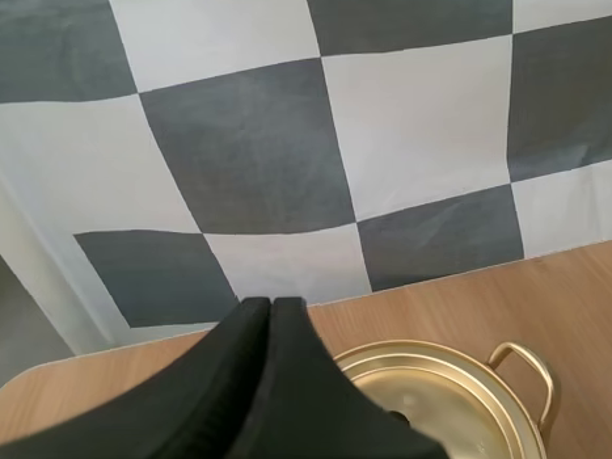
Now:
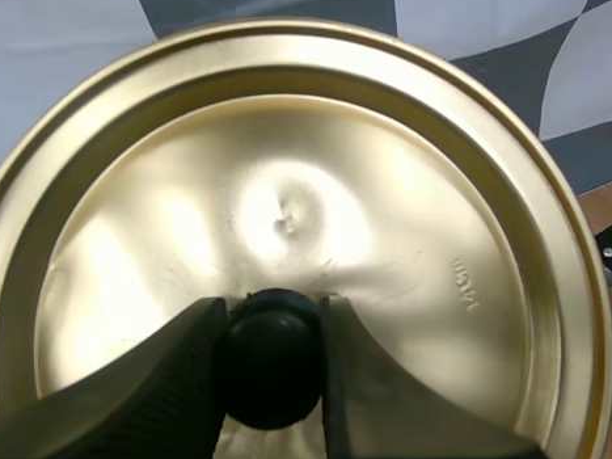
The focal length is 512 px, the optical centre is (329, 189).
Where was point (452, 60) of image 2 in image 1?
[569, 24]
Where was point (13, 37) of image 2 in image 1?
out of view
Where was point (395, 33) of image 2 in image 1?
out of view
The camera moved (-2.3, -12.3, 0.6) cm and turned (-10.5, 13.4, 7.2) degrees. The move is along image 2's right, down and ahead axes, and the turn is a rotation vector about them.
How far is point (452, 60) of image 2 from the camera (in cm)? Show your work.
In image 1: (569, 24)
Lens distortion: small
With the camera's turn undone = (569, 24) rotated by (10.5, -13.4, -7.2) degrees = (421, -93)
Disparity in y = -93 − 60 = -153 px
Pixels from centre = -93 − 189 = -282 px
Depth = (focal length × move down − pixels from centre × move ahead) ÷ disparity = (512 × (-12.3) − (-282) × 0.6) ÷ (-153) = (-6297.6 − (-169.2)) ÷ (-153) = -6128.4 ÷ (-153) = 40.1 cm
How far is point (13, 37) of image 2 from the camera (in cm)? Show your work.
In image 1: out of view, so can't triangulate
Depth by eye ≈ 30.9 cm
